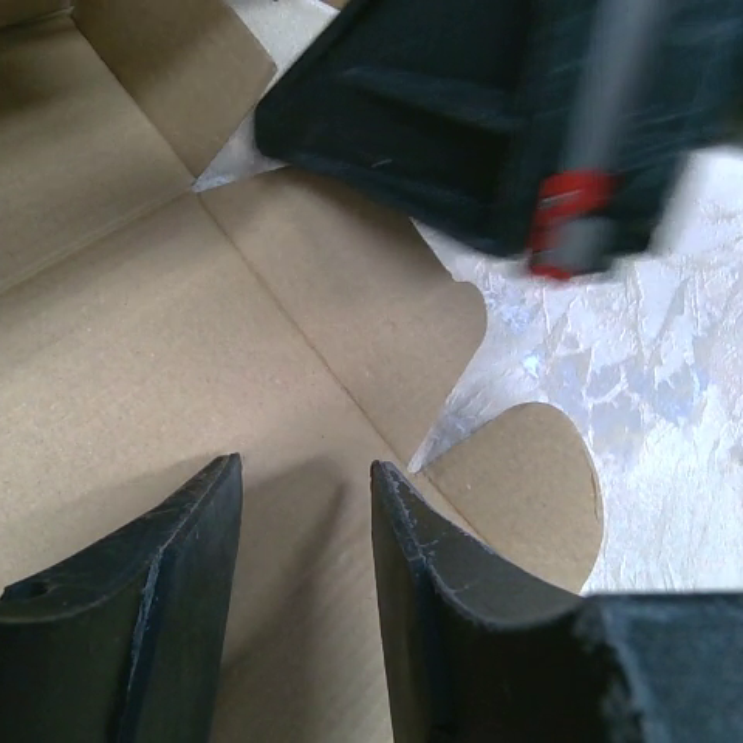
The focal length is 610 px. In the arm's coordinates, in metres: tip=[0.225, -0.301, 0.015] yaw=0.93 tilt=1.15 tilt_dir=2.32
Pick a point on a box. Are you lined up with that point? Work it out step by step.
Box: at (65, 328)
Spot straight below the gripper: (290, 480)
Error right in the image: about -0.058 m
Error up in the image: about 0.033 m
Image right, in the arm's axes = (cos(yaw), sin(yaw)) = (cos(0.93), sin(0.93)) = (0.598, 0.802)
Image up, in the arm's axes = (-sin(yaw), cos(yaw)) = (-0.802, 0.598)
Move = error right * image right + error up * image up = -0.058 * (0.598, 0.802) + 0.033 * (-0.802, 0.598) = (-0.061, -0.027) m
New position = tip + move = (0.225, -0.301) + (-0.061, -0.027) = (0.164, -0.328) m
Length of the move = sqrt((-0.061)^2 + (-0.027)^2) = 0.067 m
Lined up (within 0.02 m)? 0.067 >= 0.02, so no
